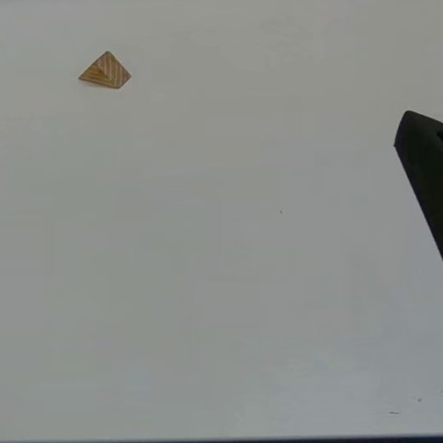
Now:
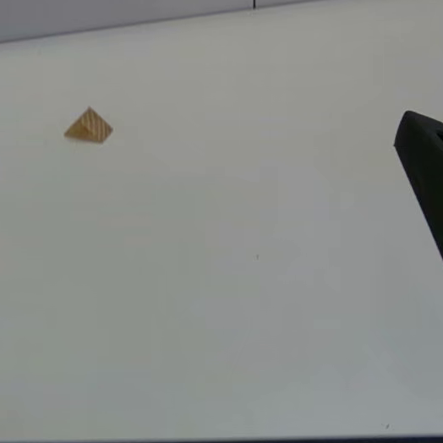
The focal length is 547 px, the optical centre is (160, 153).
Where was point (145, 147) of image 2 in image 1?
[165, 95]
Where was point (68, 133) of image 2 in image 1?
[83, 76]
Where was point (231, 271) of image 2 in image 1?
[251, 226]
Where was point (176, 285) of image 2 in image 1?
[190, 236]
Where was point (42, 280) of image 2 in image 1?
[46, 222]
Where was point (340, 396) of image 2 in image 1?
[367, 365]
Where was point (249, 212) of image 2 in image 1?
[274, 167]
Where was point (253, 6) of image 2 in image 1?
out of view
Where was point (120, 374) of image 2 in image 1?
[124, 324]
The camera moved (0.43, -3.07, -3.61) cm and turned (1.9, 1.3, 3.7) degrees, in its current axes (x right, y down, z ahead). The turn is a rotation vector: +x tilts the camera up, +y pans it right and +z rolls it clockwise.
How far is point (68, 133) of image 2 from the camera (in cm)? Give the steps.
In image 1: (83, 76)
Lens distortion: small
Without the rotation = (83, 76) rotated by (-1.9, -1.3, -3.7) degrees = (66, 100)
Parallax in y = 100 - 133 = -33 px
Pixels from centre = 100 - 153 = -53 px
Depth = (focal length * move down - pixels from centre * move ahead) / parallax = (547 * (-3.07) - (-53) * (-3.61)) / (-33) = (-1679.29 - 191.33) / (-33) = -1870.62 / (-33) = 56.7 cm
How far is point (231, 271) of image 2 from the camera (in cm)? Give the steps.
In image 1: (251, 226)
Lens distortion: small
Without the rotation = (251, 226) rotated by (-1.9, -1.3, -3.7) degrees = (244, 239)
Parallax in y = 239 - 271 = -32 px
Pixels from centre = 239 - 153 = 86 px
Depth = (focal length * move down - pixels from centre * move ahead) / parallax = (547 * (-3.07) - 86 * (-3.61)) / (-32) = (-1679.29 - (-310.46)) / (-32) = -1368.83 / (-32) = 42.8 cm
